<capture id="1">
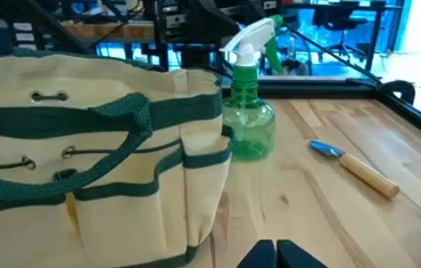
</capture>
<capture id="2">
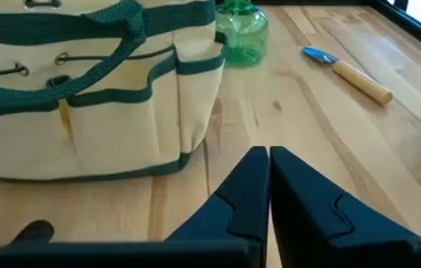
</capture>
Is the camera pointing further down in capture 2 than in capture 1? yes
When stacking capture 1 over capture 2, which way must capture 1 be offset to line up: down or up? up
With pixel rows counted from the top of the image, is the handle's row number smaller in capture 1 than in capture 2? no
